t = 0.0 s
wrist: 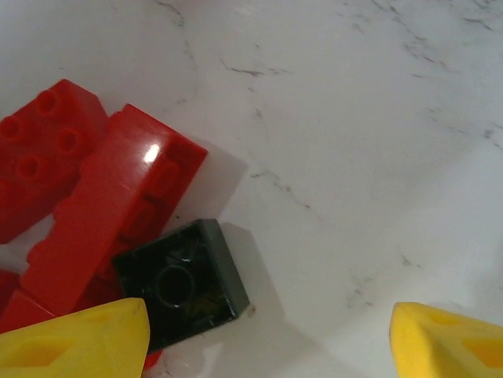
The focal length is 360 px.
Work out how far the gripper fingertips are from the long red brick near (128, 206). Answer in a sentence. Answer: The long red brick near (128, 206) sits 2.0 in from the gripper's fingertips.
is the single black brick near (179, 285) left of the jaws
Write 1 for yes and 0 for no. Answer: 1
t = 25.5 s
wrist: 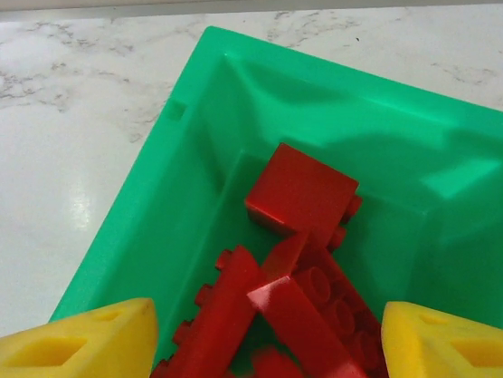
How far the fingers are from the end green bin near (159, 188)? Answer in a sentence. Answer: From the end effector fingertips to the end green bin near (159, 188) it is 2.0 in.
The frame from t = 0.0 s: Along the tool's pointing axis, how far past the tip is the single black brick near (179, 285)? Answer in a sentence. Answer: Ignoring sideways offset, the single black brick near (179, 285) is ahead of the fingertips along the gripper's axis by 0.6 in.
